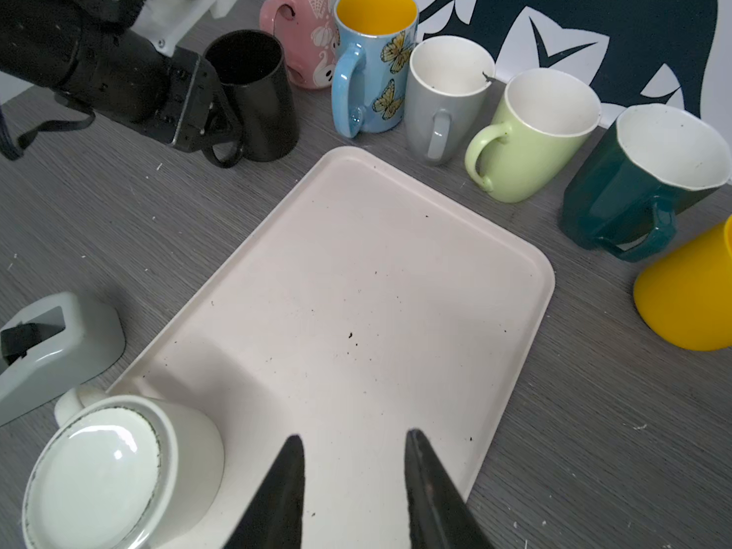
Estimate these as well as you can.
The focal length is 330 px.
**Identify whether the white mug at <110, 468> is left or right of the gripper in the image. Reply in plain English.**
Left, judging by the image.

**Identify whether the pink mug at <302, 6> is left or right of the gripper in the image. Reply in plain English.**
Left, judging by the image.

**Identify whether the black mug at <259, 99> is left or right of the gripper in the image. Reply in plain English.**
Left, judging by the image.

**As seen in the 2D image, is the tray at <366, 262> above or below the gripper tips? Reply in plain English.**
In the 2D image, the tray at <366, 262> is above the gripper tips.

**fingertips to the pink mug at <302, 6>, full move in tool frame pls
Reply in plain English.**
In the end effector's own frame, reaching the pink mug at <302, 6> takes a move of 6.5 centimetres to the left, 14.9 centimetres up and 35.7 centimetres forward.

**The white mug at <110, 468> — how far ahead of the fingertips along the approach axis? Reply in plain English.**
The white mug at <110, 468>: 5.2 centimetres.

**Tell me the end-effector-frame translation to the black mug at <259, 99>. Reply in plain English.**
It's 10.2 centimetres to the left, 6.9 centimetres up and 28.7 centimetres forward in the gripper's frame.

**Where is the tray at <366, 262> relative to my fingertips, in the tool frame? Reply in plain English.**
Using the gripper's own axes, the move from the fingertips to the tray at <366, 262> is 0.2 centimetres to the right, 6.7 centimetres down and 23.1 centimetres forward.

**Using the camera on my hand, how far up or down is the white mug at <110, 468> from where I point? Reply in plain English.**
Approximately 9.4 centimetres down.

